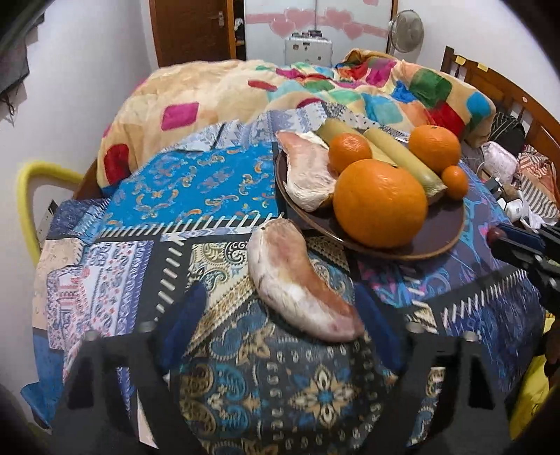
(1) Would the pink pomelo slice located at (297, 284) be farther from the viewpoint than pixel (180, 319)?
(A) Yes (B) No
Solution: (A) Yes
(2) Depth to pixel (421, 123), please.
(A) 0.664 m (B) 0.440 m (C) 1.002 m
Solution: (B) 0.440 m
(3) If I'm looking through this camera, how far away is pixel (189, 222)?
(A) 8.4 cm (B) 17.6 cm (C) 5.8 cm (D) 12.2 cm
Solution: (B) 17.6 cm
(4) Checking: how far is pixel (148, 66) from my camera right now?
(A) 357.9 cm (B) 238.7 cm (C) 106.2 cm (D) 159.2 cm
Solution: (D) 159.2 cm
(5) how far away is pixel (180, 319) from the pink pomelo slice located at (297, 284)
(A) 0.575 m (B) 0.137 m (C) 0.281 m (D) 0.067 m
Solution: (D) 0.067 m
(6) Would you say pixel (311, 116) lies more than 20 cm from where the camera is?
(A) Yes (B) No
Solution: (A) Yes
